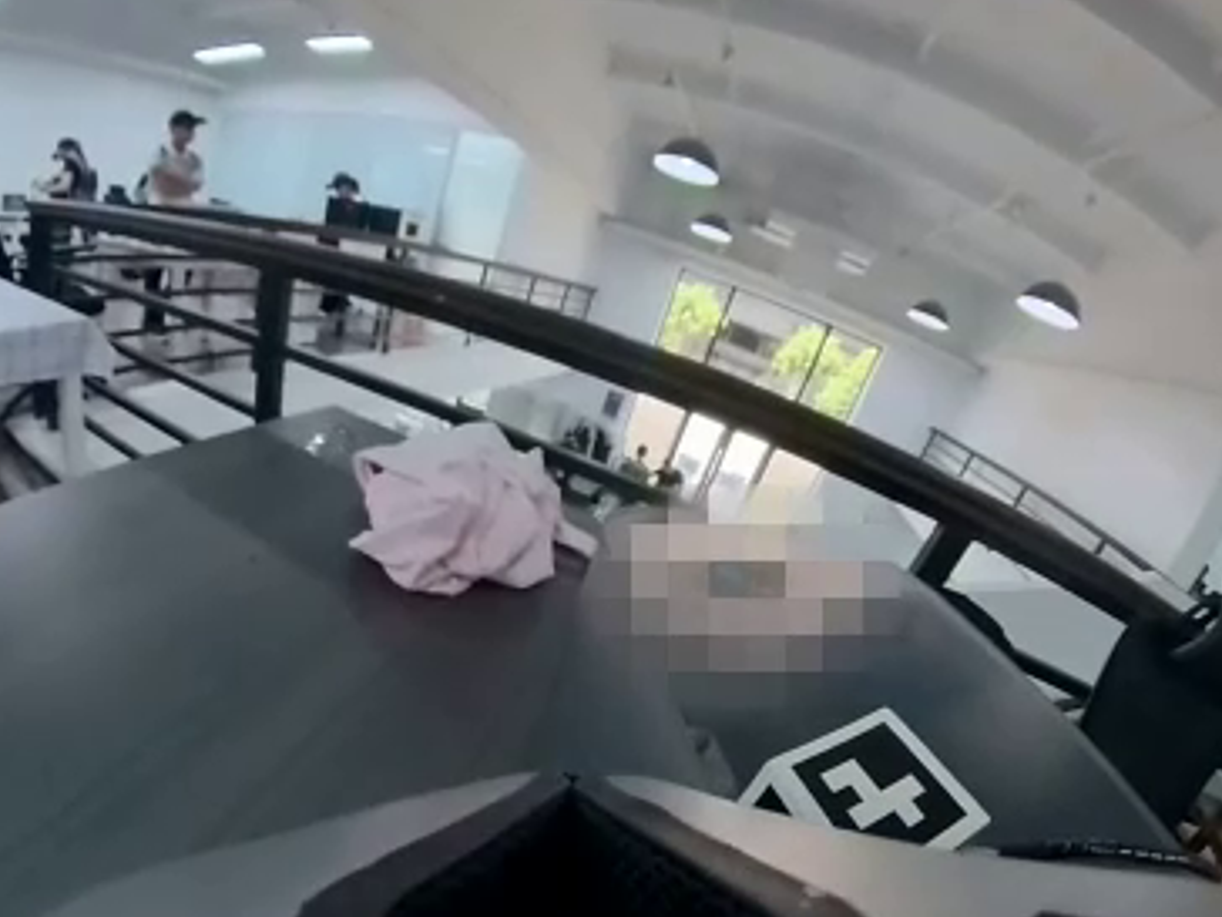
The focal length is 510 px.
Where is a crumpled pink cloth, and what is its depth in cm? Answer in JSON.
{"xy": [461, 512], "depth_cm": 53.6}
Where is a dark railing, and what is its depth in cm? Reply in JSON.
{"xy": [827, 431], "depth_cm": 76.1}
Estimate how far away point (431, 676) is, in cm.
42.9
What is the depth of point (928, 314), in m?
5.26
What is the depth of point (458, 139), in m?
4.40
